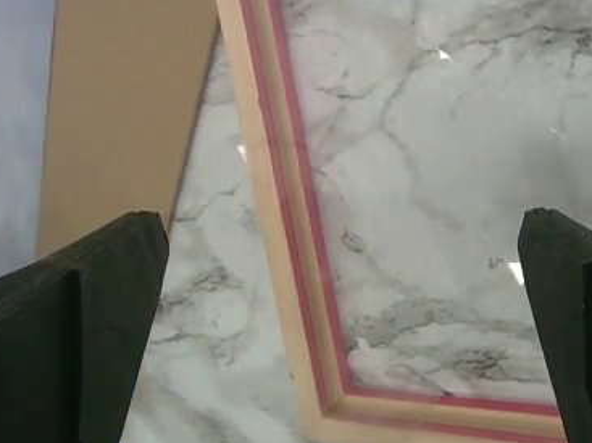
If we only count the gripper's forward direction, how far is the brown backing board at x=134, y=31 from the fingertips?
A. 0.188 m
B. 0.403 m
A. 0.188 m
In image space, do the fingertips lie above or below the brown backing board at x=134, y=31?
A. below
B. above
A. below
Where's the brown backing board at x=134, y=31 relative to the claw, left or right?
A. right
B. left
B. left
